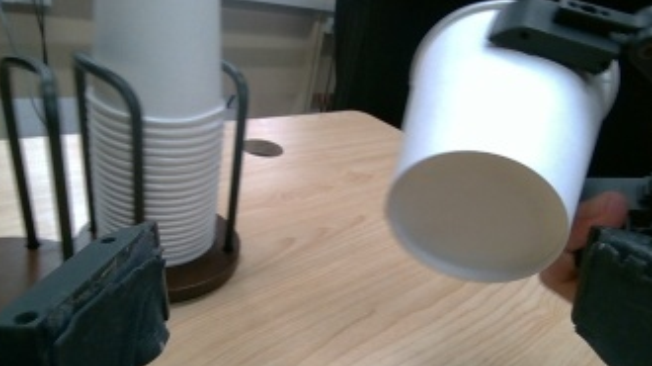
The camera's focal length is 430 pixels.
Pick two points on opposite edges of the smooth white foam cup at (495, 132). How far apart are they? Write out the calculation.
Actual span ~ 7.7 cm
Opposite edges: (447, 274), (522, 55)
Span in pixels = sqrt((522 - 447)**2 + (274 - 55)**2) = 231 px
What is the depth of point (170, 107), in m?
0.22
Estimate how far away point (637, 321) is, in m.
0.08
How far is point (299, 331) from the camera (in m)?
0.27
